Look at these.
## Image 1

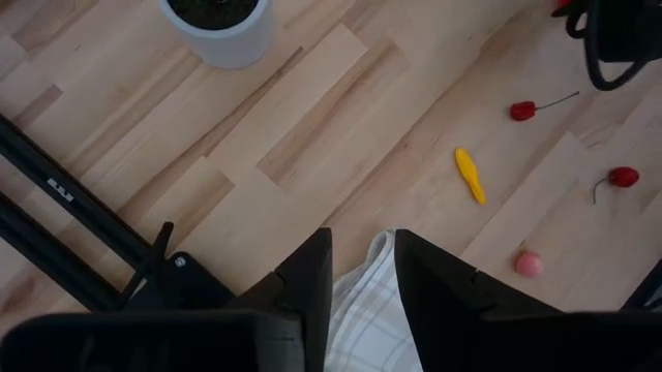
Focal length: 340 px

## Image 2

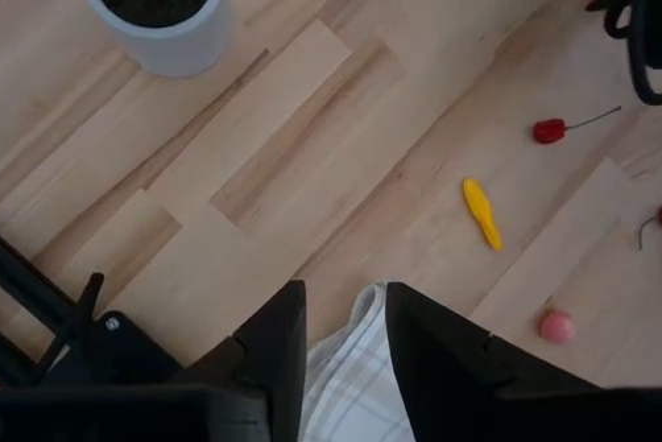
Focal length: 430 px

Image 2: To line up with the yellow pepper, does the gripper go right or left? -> Right
